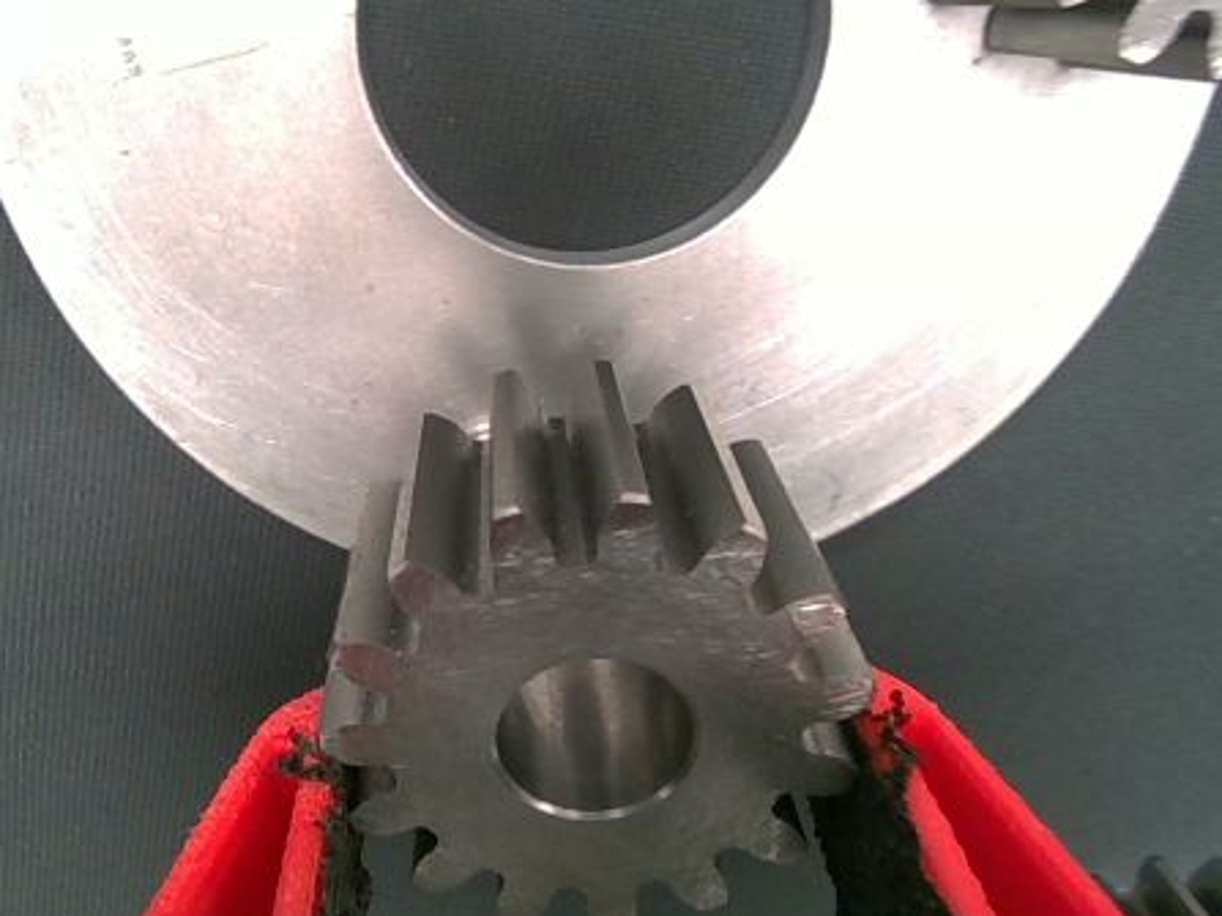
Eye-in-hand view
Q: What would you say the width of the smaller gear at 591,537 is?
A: 3.9 centimetres.
